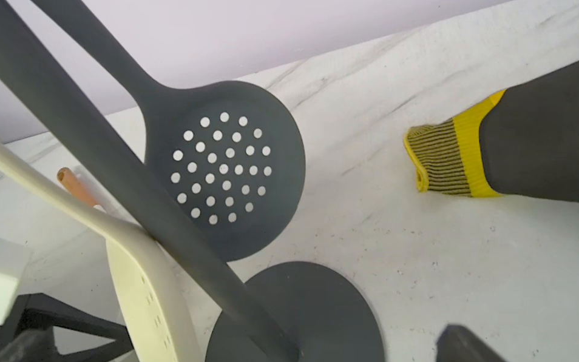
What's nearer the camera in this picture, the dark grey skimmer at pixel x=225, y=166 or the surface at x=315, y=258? The dark grey skimmer at pixel x=225, y=166 sits closer.
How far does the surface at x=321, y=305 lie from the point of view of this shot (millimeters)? 339 millimeters, roughly.
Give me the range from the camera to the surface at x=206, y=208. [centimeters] Roughly 25.0 centimeters.
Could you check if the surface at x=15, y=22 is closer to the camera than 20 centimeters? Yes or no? Yes
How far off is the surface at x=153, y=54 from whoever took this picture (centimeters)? About 57.7 centimeters.
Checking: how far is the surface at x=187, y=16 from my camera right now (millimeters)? It's 520 millimeters away.
